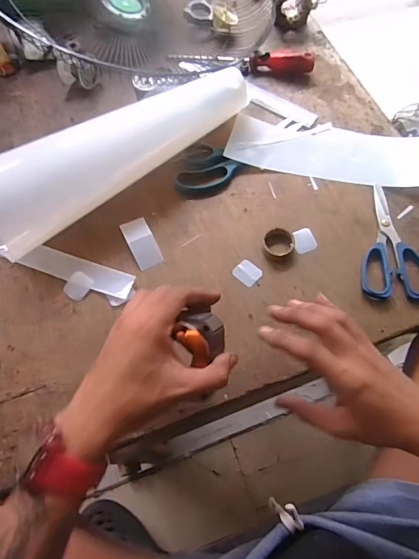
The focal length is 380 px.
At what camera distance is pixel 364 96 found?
0.596m

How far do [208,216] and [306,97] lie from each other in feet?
0.906

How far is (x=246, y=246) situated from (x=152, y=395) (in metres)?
0.253

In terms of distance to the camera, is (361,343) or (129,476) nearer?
(361,343)

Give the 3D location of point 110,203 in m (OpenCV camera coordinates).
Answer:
(-0.135, -0.108, 0.544)

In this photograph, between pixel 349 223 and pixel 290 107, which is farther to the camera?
pixel 290 107

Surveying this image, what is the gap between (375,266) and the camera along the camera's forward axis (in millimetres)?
478

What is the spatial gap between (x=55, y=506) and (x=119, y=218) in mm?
347

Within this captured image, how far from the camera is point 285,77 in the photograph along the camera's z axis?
62.5cm

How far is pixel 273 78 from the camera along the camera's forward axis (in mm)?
632

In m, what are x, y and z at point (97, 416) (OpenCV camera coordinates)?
(-0.084, 0.104, 0.303)

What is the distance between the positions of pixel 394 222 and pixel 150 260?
33.1 centimetres

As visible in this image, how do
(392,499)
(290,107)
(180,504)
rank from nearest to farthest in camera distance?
(392,499), (290,107), (180,504)

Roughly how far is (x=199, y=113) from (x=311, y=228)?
0.758 feet

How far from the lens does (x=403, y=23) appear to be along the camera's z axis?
1801 mm

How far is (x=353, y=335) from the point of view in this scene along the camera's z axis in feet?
1.107

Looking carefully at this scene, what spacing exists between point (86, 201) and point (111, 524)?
63.7 cm

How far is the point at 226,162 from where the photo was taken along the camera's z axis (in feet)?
1.788

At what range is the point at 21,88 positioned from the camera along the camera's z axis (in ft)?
2.140

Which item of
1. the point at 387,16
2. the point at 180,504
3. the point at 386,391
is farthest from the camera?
the point at 387,16

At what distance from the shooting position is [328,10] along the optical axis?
1978 mm

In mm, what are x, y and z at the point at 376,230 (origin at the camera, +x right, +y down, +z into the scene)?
(227, -68, 493)

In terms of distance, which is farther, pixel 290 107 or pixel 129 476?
pixel 129 476
